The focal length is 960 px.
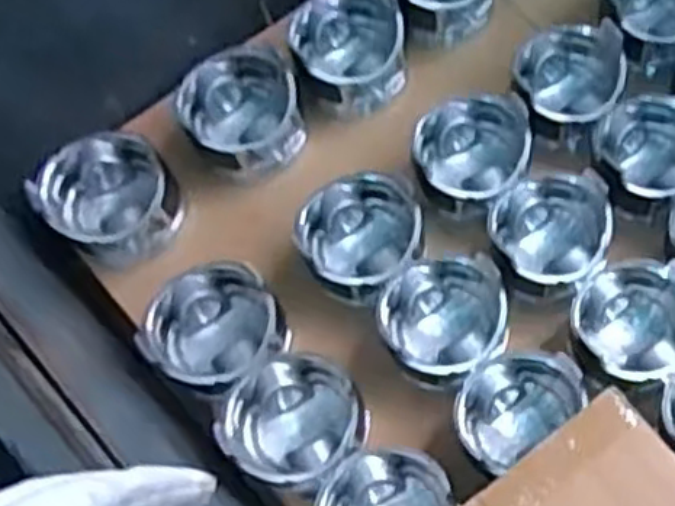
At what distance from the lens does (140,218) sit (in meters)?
0.741

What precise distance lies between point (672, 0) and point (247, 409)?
1.527 ft

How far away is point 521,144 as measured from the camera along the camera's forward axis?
0.704 meters

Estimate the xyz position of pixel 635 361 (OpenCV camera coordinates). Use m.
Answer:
(0.206, 0.075, 0.641)

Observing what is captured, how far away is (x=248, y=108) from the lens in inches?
30.92

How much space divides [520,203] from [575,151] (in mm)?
109

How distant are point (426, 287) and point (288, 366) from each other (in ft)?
0.354

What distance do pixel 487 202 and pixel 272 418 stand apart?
21.3 cm

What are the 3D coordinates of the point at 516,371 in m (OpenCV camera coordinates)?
(0.122, 0.082, 0.649)

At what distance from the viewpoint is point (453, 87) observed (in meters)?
0.830

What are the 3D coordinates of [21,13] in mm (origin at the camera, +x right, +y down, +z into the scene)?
(-194, -152, 689)

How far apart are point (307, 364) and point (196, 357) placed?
91mm

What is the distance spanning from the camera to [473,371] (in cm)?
64.8

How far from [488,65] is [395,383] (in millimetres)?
302

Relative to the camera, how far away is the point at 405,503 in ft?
2.113

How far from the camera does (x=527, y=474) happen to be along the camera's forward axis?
1.850 ft

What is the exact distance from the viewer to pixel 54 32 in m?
0.717

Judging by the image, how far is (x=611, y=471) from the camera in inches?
21.82
